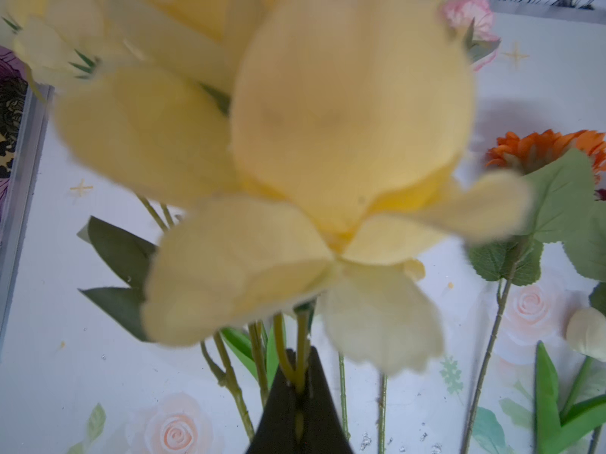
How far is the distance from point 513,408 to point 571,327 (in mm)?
97

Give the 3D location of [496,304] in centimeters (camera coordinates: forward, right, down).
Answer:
(27.3, 20.4, 7.7)

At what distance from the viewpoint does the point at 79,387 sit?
25.7cm

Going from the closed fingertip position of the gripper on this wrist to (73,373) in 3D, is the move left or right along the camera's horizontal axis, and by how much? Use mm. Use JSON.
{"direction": "left", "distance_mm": 230}

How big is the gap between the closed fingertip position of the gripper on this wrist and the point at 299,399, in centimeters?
2.4

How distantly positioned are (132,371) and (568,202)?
0.435 m

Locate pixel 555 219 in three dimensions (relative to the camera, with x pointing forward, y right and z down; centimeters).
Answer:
(23.5, 23.2, -0.7)

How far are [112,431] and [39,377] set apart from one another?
0.296 ft

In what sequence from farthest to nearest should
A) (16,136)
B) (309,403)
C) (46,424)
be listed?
(16,136) > (46,424) > (309,403)

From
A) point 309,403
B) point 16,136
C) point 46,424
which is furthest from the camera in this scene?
point 16,136

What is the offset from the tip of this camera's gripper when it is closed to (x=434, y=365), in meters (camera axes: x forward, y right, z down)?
(0.170, 0.136, 0.085)

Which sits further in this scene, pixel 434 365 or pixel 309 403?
pixel 434 365

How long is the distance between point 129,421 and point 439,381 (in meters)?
0.312

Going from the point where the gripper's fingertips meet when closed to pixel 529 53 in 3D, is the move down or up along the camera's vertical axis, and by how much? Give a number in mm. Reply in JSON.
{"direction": "up", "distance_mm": 244}

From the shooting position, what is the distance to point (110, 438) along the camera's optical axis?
0.832 feet

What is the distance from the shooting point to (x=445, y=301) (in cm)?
27.2

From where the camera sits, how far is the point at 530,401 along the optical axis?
0.266 metres

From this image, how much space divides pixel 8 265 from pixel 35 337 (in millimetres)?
83

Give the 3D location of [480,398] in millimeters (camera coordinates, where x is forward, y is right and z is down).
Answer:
(265, 181, 163)

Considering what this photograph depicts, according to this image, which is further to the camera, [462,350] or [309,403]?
[462,350]

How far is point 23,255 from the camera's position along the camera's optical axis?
0.268 meters

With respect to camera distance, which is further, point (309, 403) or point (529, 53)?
point (529, 53)

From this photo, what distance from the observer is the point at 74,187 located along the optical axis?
276 millimetres

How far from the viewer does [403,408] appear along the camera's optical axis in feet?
0.857

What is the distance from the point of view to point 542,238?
0.803 feet

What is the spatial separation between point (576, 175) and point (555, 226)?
48mm

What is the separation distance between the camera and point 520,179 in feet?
0.731
